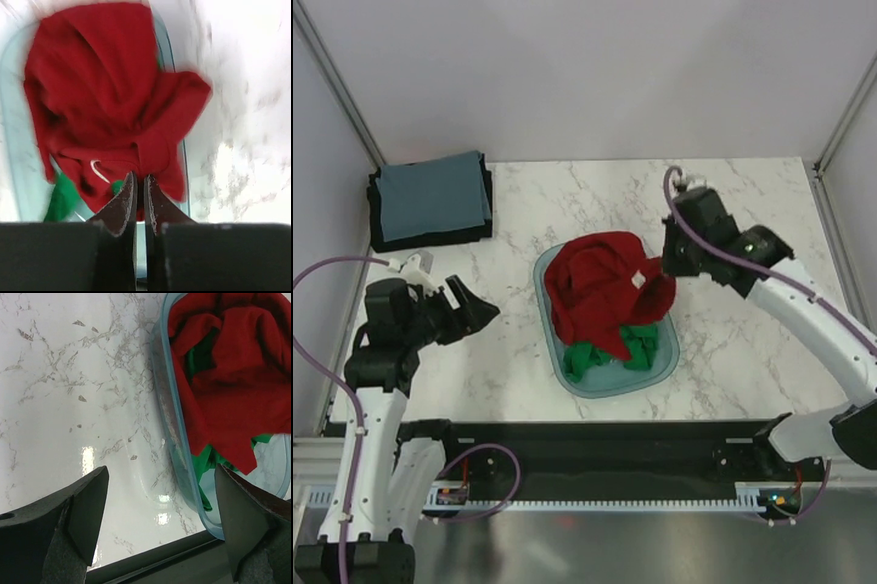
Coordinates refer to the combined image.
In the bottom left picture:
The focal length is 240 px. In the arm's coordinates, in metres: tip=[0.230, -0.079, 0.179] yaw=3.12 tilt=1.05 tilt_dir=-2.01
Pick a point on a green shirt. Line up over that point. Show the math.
Green shirt: pixel (208, 463)
Going straight down, the gripper lands at: (81, 459)
Offset right in the image ≈ 0.184 m
Offset up in the image ≈ -0.010 m
Image right, in the arm's axes = (cos(yaw), sin(yaw)) = (cos(3.12), sin(3.12)) = (-1.000, 0.022)
Image up, in the arm's axes = (-sin(yaw), cos(yaw)) = (-0.022, -1.000)
Move = offset right × image right + offset up × image up = 0.184 × (-1.000, 0.022) + (-0.010) × (-0.022, -1.000) = (-0.184, 0.014) m
New position = tip + move = (0.230, -0.079) + (-0.184, 0.014) = (0.046, -0.065) m
Length of the move = √((-0.184)² + 0.014²) = 0.185 m
Lined up before moving (within 0.02 m)? 0.185 ≥ 0.02, so no
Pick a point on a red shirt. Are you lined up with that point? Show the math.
Red shirt: pixel (250, 372)
Going straight down, the gripper lands at: (81, 459)
Offset right in the image ≈ 0.203 m
Offset up in the image ≈ 0.119 m
Image right, in the arm's axes = (cos(yaw), sin(yaw)) = (cos(3.12), sin(3.12)) = (-1.000, 0.022)
Image up, in the arm's axes = (-sin(yaw), cos(yaw)) = (-0.022, -1.000)
Move = offset right × image right + offset up × image up = 0.203 × (-1.000, 0.022) + 0.119 × (-0.022, -1.000) = (-0.206, -0.115) m
New position = tip + move = (0.230, -0.079) + (-0.206, -0.115) = (0.024, -0.194) m
Length of the move = √((-0.206)² + (-0.115)²) = 0.236 m
Lined up (within 0.02 m)? 0.236 ≥ 0.02, so no
